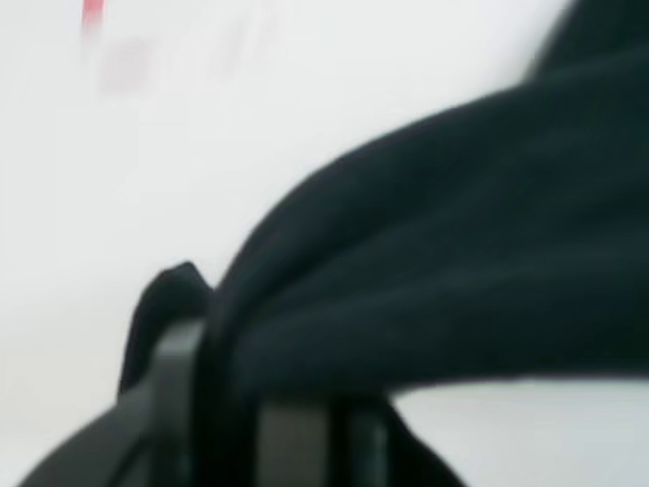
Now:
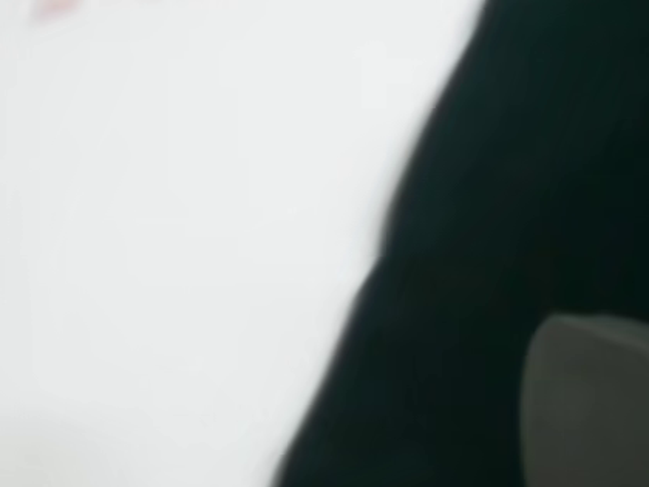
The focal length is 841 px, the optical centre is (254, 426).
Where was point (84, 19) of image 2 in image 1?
[146, 70]
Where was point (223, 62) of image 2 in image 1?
[280, 113]
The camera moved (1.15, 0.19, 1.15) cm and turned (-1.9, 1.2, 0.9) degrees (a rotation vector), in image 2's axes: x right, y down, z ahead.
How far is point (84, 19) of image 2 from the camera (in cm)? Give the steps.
In image 1: (146, 70)
Lens distortion: small
Corrected for the turn = (146, 70) rotated by (1.9, -1.2, -0.9) degrees = (120, 37)
Disparity in x = 120 − 84 = 36 px
Pixels from centre = 120 − 254 = -134 px
Depth = (focal length × move right − pixels from centre × move ahead) / disparity = (841 × 1.15 − (-134) × 1.15) / 36 = (967.15 − (-154.1)) / 36 = 1121.25 / 36 = 31.1 cm
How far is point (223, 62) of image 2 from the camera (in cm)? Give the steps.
In image 1: (280, 113)
Lens distortion: small
Corrected for the turn = (280, 113) rotated by (1.9, -1.2, -0.9) degrees = (257, 81)
Disparity in x = 257 − 223 = 34 px
Pixels from centre = 257 − 254 = 3 px
Depth = (focal length × move right − pixels from centre × move ahead) / disparity = (841 × 1.15 − 3 × 1.15) / 34 = (967.15 − 3.45) / 34 = 963.7 / 34 = 28.3 cm
